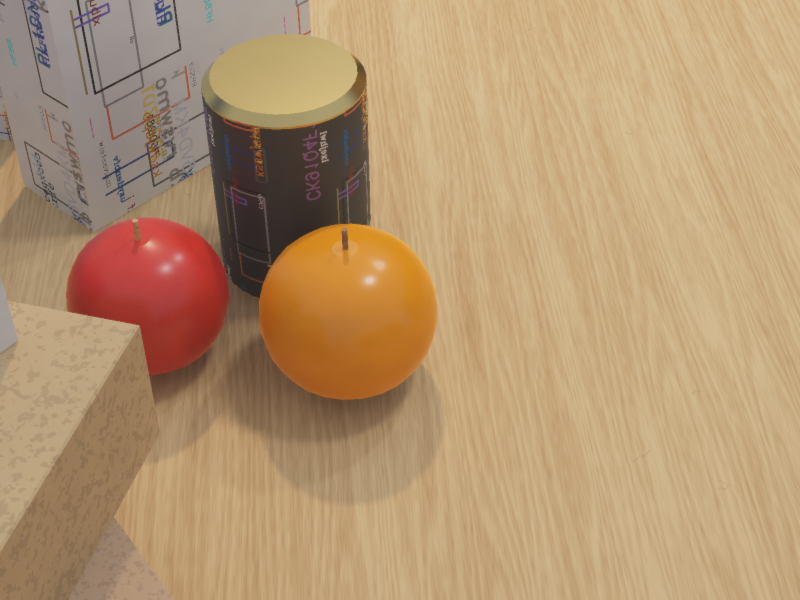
Please tell me the depth of the can seen at <284, 147> as seen from the camera.
(A) 99.2 cm
(B) 58.0 cm
(B)

How far is pixel <338, 303> from where the picture was taken?
(A) 55.2 cm
(B) 27.0 cm
(A)

From the camera, how far is pixel <150, 466>?
(A) 112.7 cm
(B) 57.2 cm
(C) 80.3 cm
(D) 158.3 cm
(B)

